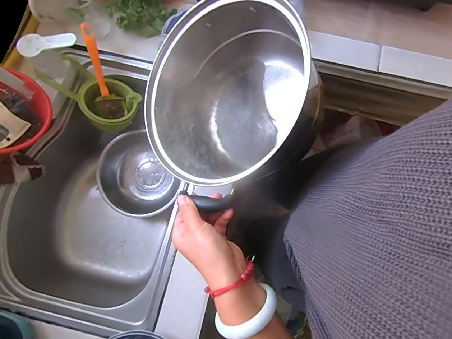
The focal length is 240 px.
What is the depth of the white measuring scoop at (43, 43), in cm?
47.1
